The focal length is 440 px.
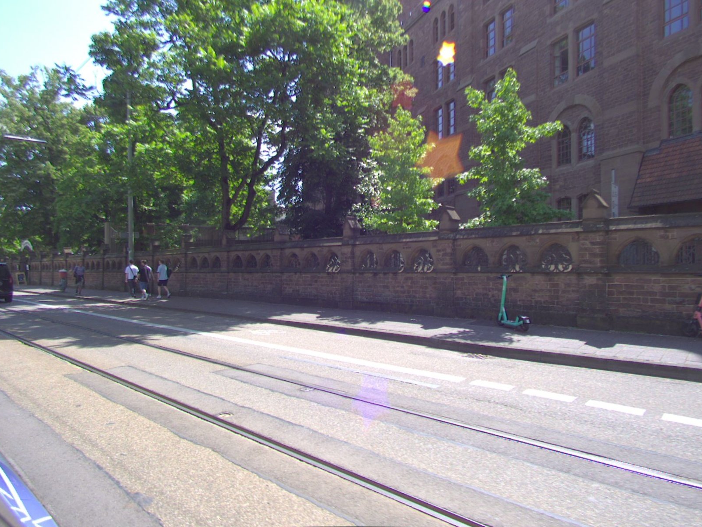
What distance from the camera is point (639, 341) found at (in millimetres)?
7768

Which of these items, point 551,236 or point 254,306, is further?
point 254,306

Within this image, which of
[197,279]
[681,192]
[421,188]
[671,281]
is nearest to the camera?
[671,281]

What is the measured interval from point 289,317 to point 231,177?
9293mm

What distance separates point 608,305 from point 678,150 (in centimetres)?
1134

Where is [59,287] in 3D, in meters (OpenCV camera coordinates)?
(-22.23, 1.79, 33.53)

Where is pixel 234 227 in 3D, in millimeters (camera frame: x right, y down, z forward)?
(-5748, -1728, 21756)

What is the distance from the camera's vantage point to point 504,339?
8435 mm

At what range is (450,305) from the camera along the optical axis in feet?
37.0

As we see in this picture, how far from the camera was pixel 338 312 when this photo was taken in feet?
43.3

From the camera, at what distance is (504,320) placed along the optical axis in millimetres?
9718

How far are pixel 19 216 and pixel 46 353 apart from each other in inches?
2017

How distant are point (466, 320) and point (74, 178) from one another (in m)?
39.0

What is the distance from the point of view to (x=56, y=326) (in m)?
12.1

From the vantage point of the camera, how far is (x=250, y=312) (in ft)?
47.6

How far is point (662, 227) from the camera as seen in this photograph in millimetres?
8415

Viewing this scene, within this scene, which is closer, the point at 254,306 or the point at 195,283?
the point at 254,306

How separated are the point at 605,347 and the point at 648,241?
2802mm

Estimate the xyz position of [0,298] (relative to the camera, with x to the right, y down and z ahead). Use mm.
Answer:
(-14544, 1433, 18294)

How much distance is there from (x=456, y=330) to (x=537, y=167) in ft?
16.7

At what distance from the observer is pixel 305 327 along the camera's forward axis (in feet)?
37.2

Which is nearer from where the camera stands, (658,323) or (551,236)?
(658,323)

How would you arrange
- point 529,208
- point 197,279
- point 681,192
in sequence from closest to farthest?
point 529,208, point 681,192, point 197,279
